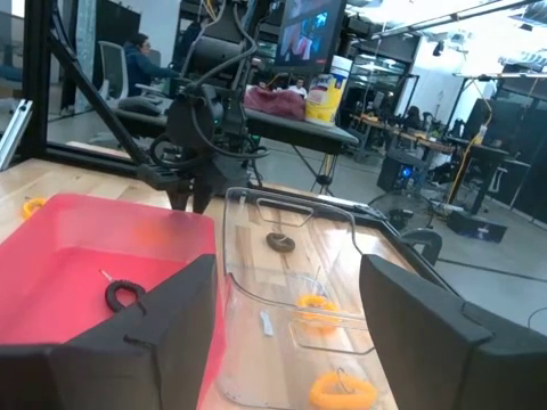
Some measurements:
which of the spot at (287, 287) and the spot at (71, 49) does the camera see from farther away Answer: the spot at (71, 49)
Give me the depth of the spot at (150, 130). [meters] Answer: 1.065 m
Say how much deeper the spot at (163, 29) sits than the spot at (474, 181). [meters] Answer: 0.810 m
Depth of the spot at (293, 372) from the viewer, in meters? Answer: 0.343 m
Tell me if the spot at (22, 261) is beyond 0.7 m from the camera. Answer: nope
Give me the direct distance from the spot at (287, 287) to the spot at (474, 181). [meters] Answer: 4.079 m
